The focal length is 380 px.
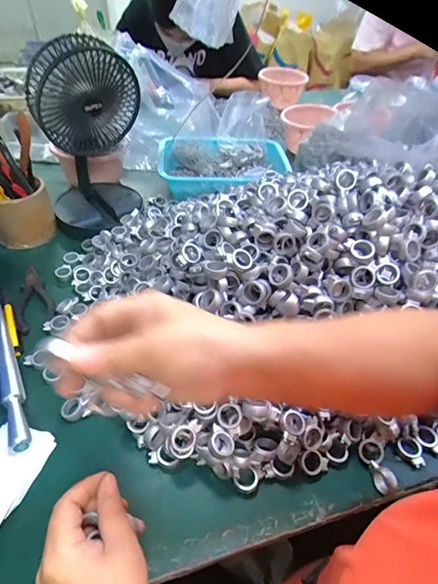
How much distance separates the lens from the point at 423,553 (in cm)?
21.3

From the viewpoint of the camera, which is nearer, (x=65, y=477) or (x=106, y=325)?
(x=106, y=325)

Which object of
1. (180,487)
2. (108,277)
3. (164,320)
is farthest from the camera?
(108,277)

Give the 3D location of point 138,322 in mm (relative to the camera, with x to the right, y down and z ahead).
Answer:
(-51, 20, 244)

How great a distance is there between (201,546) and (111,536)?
0.364 ft

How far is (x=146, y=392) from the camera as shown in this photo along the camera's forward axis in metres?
0.245

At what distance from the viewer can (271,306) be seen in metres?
0.426

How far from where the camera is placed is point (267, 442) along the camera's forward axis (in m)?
0.409

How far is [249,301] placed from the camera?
1.367 ft

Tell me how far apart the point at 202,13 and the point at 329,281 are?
0.329m

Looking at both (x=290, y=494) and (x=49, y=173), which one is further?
(x=49, y=173)

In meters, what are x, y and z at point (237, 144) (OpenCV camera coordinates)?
(0.039, -0.310, 0.801)

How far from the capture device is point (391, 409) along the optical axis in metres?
0.288

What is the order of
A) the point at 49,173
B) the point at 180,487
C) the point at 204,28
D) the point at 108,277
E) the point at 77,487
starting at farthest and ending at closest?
the point at 49,173, the point at 108,277, the point at 204,28, the point at 180,487, the point at 77,487

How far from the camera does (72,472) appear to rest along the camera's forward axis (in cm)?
39.0

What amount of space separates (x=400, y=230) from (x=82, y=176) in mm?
572

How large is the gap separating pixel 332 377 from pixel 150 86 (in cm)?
95.7

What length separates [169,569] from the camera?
0.336 meters

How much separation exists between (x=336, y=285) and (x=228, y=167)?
46.8 centimetres

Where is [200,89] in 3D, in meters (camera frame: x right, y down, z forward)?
(-0.042, -0.452, 0.853)

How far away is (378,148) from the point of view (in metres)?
0.603

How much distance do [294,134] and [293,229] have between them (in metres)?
0.557

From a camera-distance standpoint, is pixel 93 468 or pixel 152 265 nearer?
pixel 93 468
